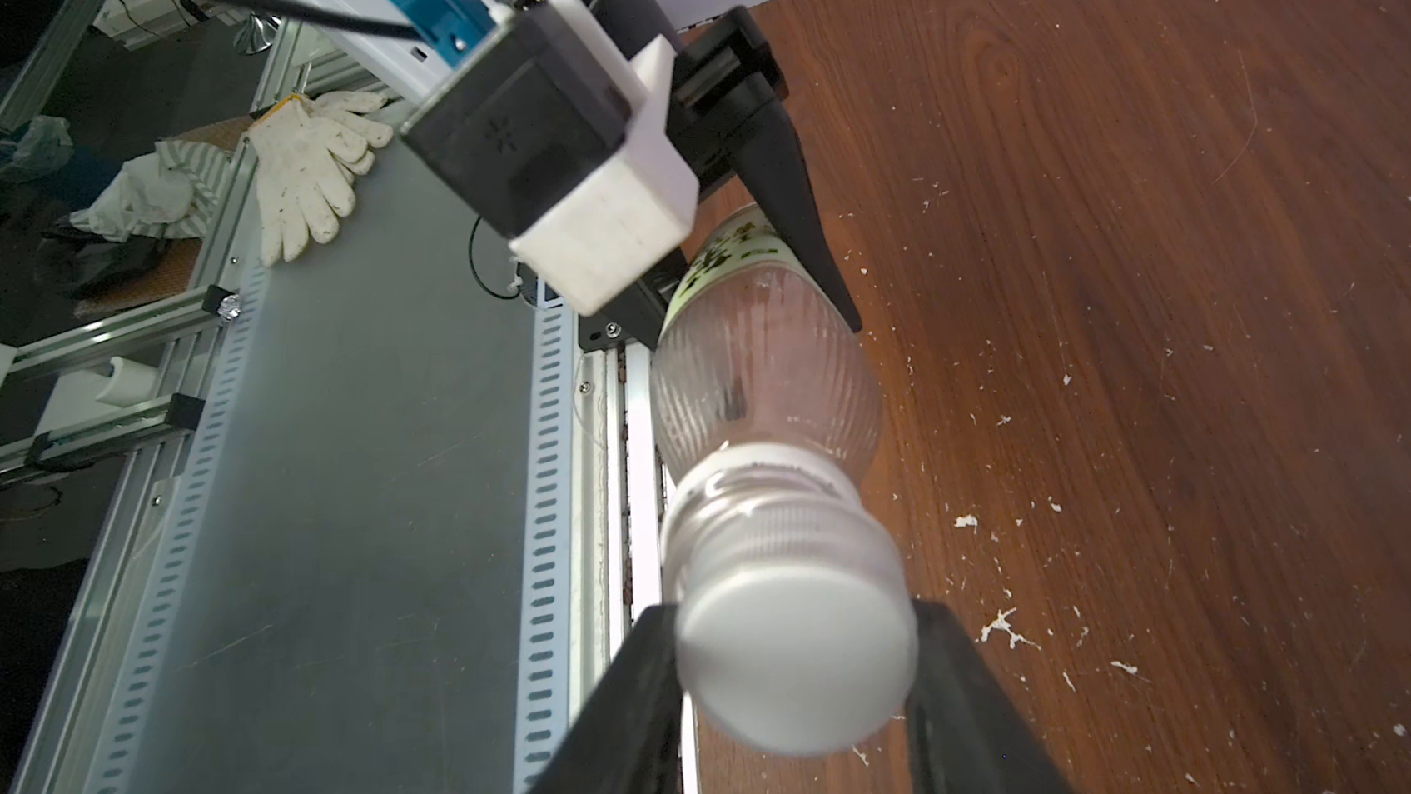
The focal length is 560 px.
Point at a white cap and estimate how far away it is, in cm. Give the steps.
Position in the image: (795, 619)
Edges: (677, 635), (913, 614)
Size in the image = sqrt((913 - 677)^2 + (635 - 614)^2) = 237 px
True size: about 3.5 cm
Depth = focal length * true size / size in the image = 560 * 3.5 / 237 = 8.3 cm
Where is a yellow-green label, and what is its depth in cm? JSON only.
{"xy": [745, 241], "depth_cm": 17.3}
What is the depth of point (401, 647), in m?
0.417
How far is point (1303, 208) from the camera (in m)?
0.394
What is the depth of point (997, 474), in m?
0.370
